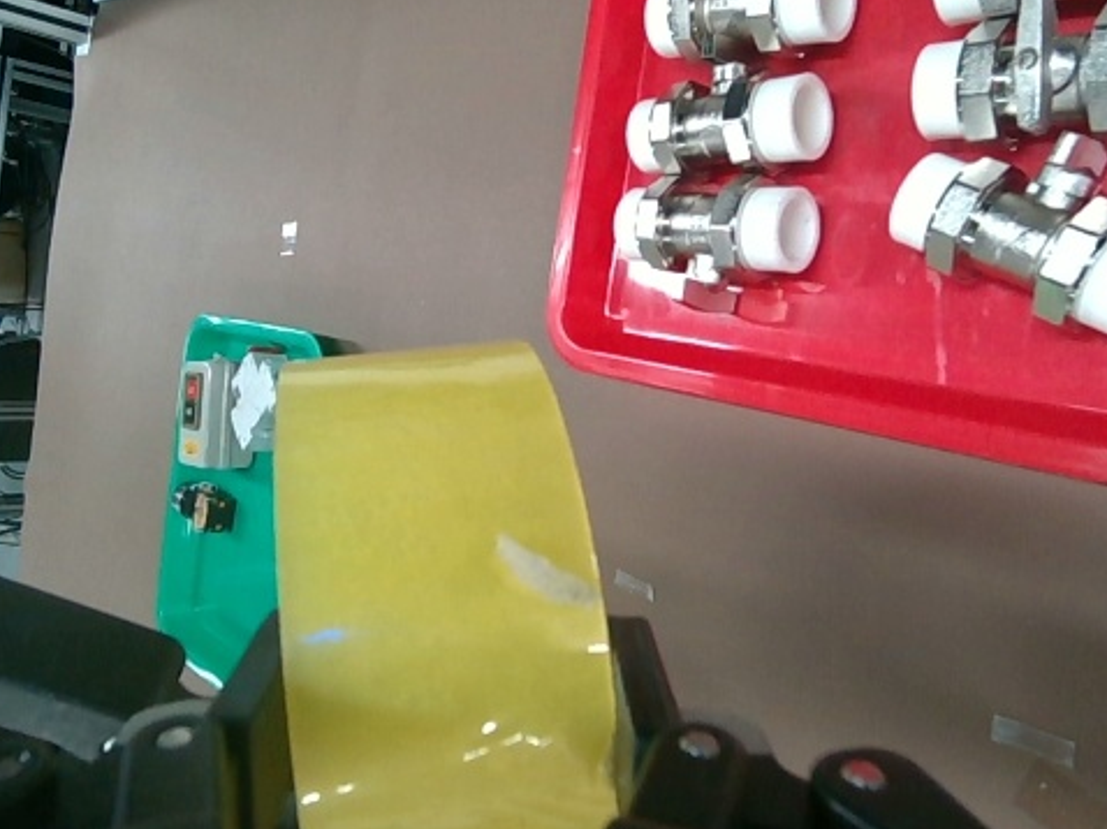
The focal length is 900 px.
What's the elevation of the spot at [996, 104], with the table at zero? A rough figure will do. 0.05 meters
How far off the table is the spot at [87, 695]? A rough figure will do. 0.35 meters
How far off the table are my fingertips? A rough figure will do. 0.30 meters
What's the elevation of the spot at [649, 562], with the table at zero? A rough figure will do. 0.00 meters
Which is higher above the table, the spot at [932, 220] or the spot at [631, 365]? The spot at [932, 220]
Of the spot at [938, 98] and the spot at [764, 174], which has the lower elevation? The spot at [764, 174]
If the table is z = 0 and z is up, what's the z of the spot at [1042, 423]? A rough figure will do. 0.02 meters
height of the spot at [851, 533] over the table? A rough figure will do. 0.00 meters
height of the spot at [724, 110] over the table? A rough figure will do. 0.05 meters
